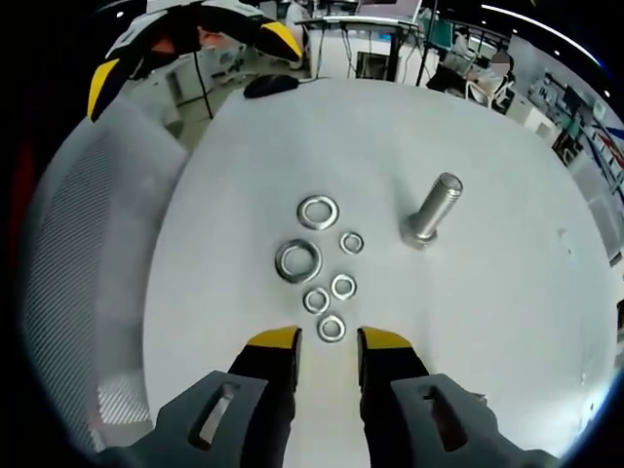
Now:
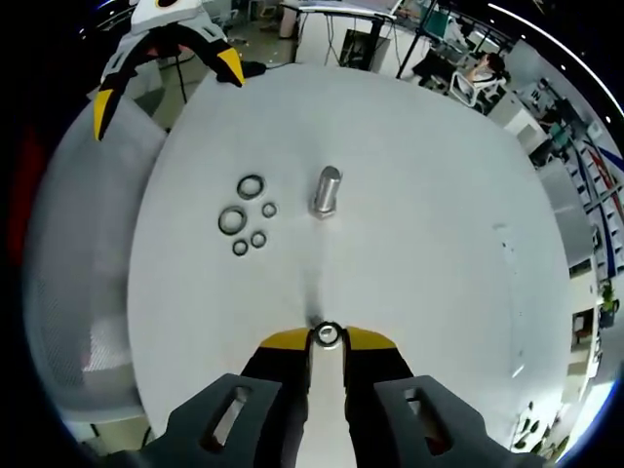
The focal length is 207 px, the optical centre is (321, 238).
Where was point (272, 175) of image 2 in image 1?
[341, 194]
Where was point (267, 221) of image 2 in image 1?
[351, 259]
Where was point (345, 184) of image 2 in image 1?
hidden
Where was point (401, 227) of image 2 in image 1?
[498, 249]
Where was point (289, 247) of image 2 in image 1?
[387, 293]
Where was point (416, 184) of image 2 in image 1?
[496, 198]
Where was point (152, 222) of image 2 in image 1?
[174, 262]
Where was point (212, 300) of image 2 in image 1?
hidden
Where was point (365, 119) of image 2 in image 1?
[425, 129]
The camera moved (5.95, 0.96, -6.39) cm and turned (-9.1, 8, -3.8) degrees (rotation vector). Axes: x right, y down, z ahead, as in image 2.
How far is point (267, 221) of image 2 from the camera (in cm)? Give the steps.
Same point in image 1: (351, 259)
Lens distortion: small
With the camera's turn undone = (351, 259) rotated by (9.1, -8, 3.8) degrees = (321, 227)
Parallax in x = 321 − 267 = 54 px
Pixels from centre = 321 − 321 = 0 px
Depth = (focal length × move right − pixels from centre × move ahead) / parallax = (207 × 5.95 − 0 × (-6.39)) / 54 = (1231.65 − 0) / 54 = 1231.65 / 54 = 22.8 cm
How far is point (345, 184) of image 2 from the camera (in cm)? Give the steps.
Same point in image 1: hidden, so can't triangulate
Depth ≈ 25.4 cm
